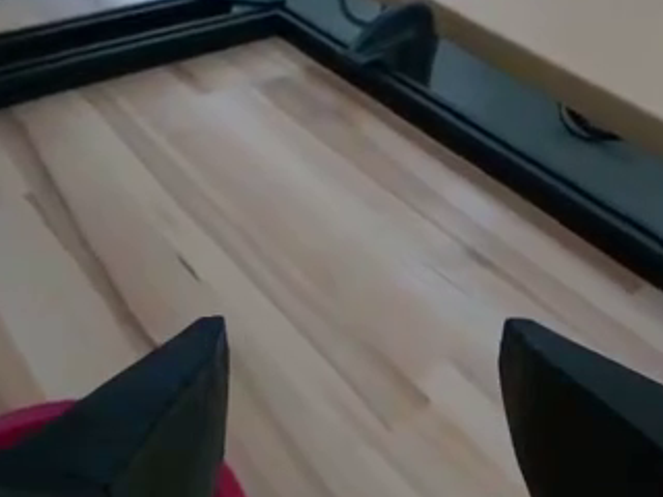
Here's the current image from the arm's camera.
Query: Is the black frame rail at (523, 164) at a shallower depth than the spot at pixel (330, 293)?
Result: nope
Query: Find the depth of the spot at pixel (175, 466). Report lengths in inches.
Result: 3.0 inches
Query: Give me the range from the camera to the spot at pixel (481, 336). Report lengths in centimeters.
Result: 34.0 centimeters
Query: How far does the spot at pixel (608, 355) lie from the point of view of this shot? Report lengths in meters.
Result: 0.338 meters
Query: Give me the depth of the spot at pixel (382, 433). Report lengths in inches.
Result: 11.5 inches
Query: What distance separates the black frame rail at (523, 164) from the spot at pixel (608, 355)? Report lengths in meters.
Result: 0.137 meters
